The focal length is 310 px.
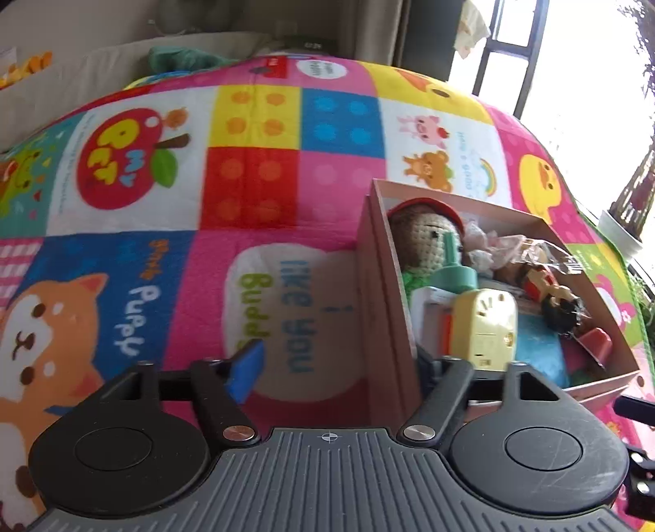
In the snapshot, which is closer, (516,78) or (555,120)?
(555,120)

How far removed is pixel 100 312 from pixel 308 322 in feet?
0.534

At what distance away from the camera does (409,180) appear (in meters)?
0.336

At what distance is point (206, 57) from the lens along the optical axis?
0.639 metres

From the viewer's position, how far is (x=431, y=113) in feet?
1.190

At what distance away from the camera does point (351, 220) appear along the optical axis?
31.4 cm

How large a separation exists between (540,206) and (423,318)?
1.250 ft

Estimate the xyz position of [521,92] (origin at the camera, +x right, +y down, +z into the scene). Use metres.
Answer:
(1.626, -1.499, 1.865)

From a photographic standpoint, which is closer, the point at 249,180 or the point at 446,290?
the point at 446,290

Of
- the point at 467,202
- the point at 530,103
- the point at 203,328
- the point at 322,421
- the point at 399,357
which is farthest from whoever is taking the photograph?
the point at 530,103

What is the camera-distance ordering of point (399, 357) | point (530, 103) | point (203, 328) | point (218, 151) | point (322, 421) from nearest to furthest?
point (399, 357) < point (322, 421) < point (203, 328) < point (218, 151) < point (530, 103)

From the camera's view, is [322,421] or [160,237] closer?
[322,421]

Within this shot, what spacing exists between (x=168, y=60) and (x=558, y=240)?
97.0cm

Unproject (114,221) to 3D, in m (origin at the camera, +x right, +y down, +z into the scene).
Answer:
(-0.221, -0.051, 0.258)

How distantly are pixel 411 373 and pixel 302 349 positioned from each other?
9.8 cm

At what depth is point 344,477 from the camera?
4.8cm

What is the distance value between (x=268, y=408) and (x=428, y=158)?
0.326m

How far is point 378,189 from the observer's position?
0.783 ft

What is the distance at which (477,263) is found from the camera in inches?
8.49

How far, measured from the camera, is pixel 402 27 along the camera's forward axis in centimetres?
55.4

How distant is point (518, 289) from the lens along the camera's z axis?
20.0 cm

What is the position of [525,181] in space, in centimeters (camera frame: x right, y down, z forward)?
(30.3, -13.7, 38.6)

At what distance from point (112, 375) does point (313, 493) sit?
0.581 ft
